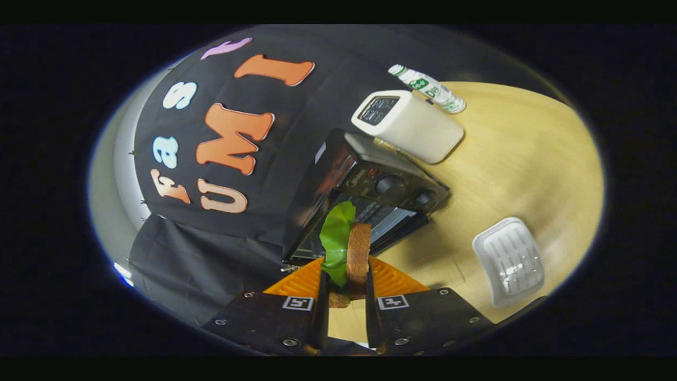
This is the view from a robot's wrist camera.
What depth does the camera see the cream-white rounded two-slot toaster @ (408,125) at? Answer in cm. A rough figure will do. about 24 centimeters
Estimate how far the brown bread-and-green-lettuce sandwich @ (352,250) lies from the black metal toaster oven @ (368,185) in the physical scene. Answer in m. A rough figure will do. about 0.11 meters
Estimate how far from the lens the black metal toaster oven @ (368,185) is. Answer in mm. about 201 millimeters
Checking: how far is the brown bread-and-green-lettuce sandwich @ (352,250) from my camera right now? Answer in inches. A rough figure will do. about 4 inches
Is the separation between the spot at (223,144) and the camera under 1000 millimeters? yes
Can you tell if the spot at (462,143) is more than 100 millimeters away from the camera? yes
